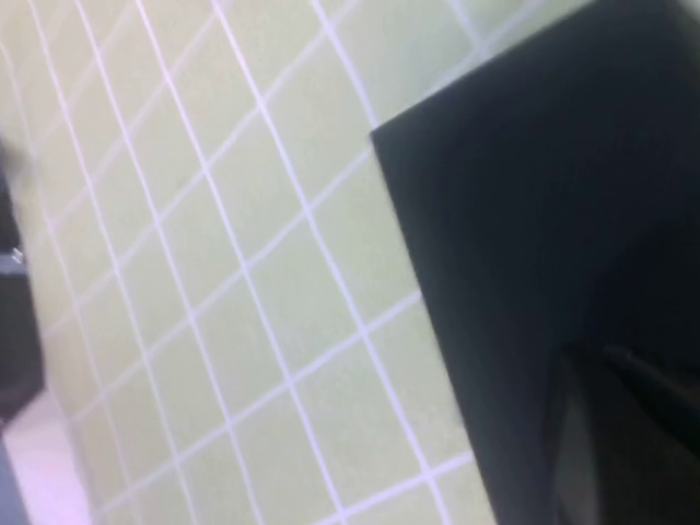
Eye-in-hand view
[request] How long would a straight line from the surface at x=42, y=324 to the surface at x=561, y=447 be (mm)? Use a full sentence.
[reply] The real-world distance between the surface at x=42, y=324 and the surface at x=561, y=447 is approximately 332 mm.
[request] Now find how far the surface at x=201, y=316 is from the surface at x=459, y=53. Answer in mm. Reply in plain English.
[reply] Straight-line distance, the surface at x=459, y=53 to the surface at x=201, y=316: 152 mm.
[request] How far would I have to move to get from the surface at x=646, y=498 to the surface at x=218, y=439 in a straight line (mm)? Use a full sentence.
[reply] Going straight from the surface at x=646, y=498 to the surface at x=218, y=439 covers 229 mm.
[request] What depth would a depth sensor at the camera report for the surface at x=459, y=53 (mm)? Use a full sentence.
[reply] The distance between the lens and the surface at x=459, y=53 is 200 mm.
